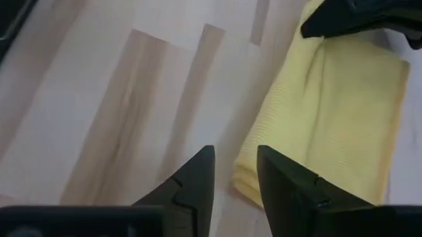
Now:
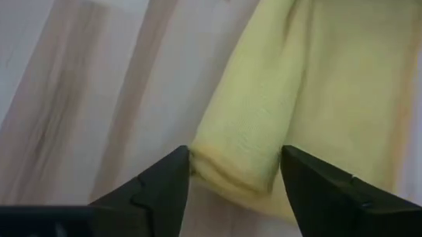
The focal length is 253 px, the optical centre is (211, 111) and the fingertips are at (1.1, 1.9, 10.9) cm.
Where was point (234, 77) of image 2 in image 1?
[267, 110]
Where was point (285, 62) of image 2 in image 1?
[303, 100]
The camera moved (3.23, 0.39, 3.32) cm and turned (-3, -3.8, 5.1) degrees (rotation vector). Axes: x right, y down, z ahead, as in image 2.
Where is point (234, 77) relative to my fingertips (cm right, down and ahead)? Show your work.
Same point in image 1: (267, 110)
Lens distortion: small
With the camera's turn undone = (267, 110) rotated by (3, 3.8, -5.1) degrees = (284, 91)
Parallax in x = 284 − 234 = 50 px
Pixels from centre = 284 − 211 = 73 px
Depth = (focal length × move right − pixels from centre × move ahead) / parallax = (253 × 3.23 − 73 × 3.32) / 50 = (817.19 − 242.36) / 50 = 574.83 / 50 = 11.5 cm
Right of the camera = (x − centre x) × depth / focal length = (234 − 211) × 11.5 / 253 = 1.0 cm
Down from the camera = (y − centre y) × depth / focal length = (77 − 111) × 11.5 / 253 = -1.5 cm
Offset = (right, down, depth) − fingertips = (1.0, -1.5, 11.5) − (1.1, 1.9, 10.9) = (-0.1, -3.4, 0.6) cm
Is that point where the fingertips would close? no
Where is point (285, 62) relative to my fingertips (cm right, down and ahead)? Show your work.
Same point in image 1: (303, 100)
Lens distortion: small
With the camera's turn undone = (303, 100) rotated by (3, 3.8, -5.1) degrees = (321, 77)
Parallax in x = 321 − 285 = 36 px
Pixels from centre = 321 − 211 = 110 px
Depth = (focal length × move right − pixels from centre × move ahead) / parallax = (253 × 3.23 − 110 × 3.32) / 36 = (817.19 − 365.2) / 36 = 451.99 / 36 = 12.6 cm
Right of the camera = (x − centre x) × depth / focal length = (285 − 211) × 12.6 / 253 = 3.7 cm
Down from the camera = (y − centre y) × depth / focal length = (62 − 111) × 12.6 / 253 = -2.4 cm
Offset = (right, down, depth) − fingertips = (3.7, -2.4, 12.6) − (1.1, 1.9, 10.9) = (2.6, -4.3, 1.7) cm
Is that point where the fingertips would close? no
